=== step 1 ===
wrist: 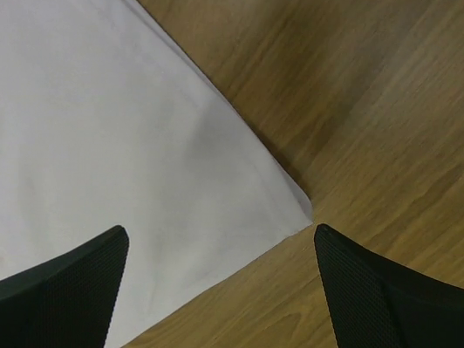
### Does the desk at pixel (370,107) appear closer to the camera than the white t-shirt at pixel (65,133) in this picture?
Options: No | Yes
Yes

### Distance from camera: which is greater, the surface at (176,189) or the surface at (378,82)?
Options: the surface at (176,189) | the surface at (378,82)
the surface at (176,189)

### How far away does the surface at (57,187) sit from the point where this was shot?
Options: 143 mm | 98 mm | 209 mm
209 mm

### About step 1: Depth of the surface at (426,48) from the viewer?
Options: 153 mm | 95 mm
153 mm

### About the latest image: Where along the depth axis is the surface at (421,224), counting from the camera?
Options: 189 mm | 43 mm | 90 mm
189 mm

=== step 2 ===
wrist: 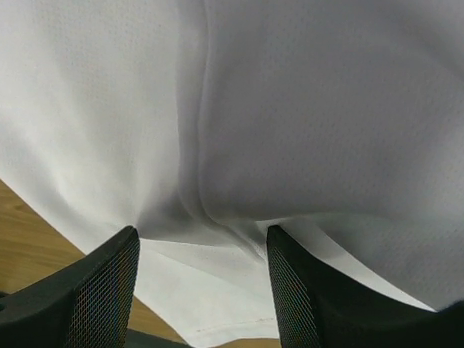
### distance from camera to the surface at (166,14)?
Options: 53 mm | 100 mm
100 mm

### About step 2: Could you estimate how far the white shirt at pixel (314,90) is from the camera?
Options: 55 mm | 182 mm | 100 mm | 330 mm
100 mm

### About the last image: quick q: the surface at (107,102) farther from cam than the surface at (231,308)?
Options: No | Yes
No

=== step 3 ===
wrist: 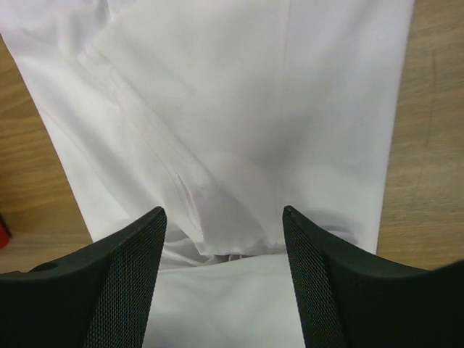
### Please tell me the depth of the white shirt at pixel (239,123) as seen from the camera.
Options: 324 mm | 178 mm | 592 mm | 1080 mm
178 mm

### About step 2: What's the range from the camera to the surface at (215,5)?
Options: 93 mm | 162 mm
93 mm

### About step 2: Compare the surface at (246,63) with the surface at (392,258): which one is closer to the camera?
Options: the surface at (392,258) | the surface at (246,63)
the surface at (246,63)

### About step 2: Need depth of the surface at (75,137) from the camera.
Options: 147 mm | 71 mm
147 mm

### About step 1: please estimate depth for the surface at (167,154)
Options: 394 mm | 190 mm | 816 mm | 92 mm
190 mm

